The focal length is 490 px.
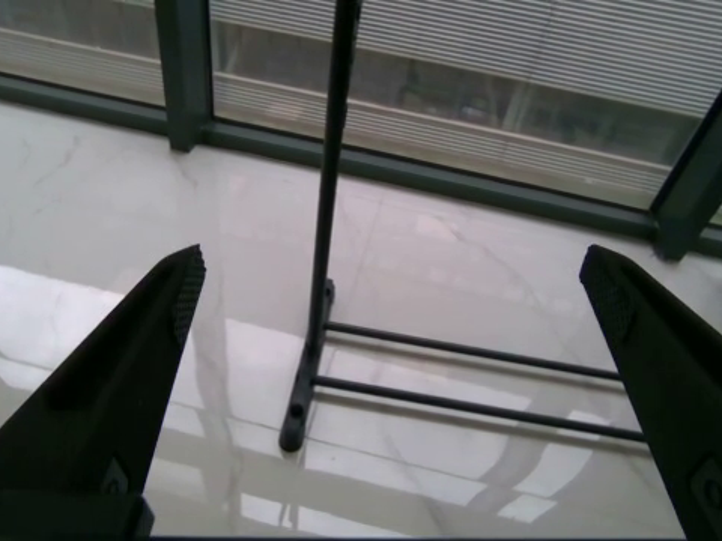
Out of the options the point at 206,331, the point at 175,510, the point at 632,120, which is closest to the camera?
the point at 175,510

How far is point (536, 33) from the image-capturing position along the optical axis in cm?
132.1

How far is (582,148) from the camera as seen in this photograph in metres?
1.48

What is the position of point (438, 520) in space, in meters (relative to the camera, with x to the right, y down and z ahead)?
(0.119, 0.387, 0.757)

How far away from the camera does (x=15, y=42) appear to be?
153.9cm

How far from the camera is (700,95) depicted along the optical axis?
1340 mm

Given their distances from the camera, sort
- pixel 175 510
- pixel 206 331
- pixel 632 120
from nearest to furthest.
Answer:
pixel 175 510 → pixel 206 331 → pixel 632 120

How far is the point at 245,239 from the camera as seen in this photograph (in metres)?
1.24

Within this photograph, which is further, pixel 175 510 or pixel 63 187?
pixel 63 187

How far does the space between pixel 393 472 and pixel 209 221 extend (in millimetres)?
792

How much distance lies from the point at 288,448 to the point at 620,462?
0.60 m

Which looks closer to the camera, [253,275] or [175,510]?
[175,510]

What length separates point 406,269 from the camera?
1.22m

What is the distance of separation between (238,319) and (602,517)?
759 millimetres

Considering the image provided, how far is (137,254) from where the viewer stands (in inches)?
44.87

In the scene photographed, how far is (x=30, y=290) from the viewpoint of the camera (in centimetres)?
102.6

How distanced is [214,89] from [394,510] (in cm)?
134.5

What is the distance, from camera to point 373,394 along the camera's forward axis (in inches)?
35.91

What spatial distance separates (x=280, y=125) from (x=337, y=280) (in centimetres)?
69.6

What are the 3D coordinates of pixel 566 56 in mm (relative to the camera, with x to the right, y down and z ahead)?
(554, -580, 1337)

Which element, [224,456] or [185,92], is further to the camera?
[185,92]

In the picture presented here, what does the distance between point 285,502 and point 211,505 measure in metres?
0.11

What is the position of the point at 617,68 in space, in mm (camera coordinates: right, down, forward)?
(690, -546, 1335)
